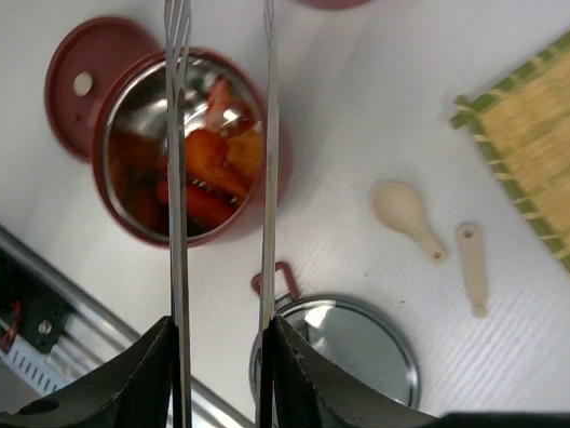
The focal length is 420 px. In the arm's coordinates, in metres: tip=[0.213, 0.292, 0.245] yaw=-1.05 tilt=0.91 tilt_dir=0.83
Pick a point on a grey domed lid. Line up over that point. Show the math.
Grey domed lid: pixel (340, 351)
Where the gripper would land: (322, 281)
Gap right in the image ≈ 0.017 m
Gap up in the image ≈ -0.059 m
Image right, in the arm's axes = (cos(yaw), sin(yaw)) = (cos(-1.05), sin(-1.05)) = (0.498, -0.867)
Image up, in the arm's axes = (-sin(yaw), cos(yaw)) = (0.867, 0.498)
Move = gap right * image right + gap up * image up = 0.017 * (0.498, -0.867) + (-0.059) * (0.867, 0.498) = (-0.043, -0.044) m
Goal = tip + move = (0.213, 0.292) + (-0.043, -0.044) = (0.170, 0.248) m
Distance to move = sqrt((-0.043)^2 + (-0.044)^2) = 0.062 m
Lined up to begin with (within 0.02 m)? 0.062 >= 0.02, so no
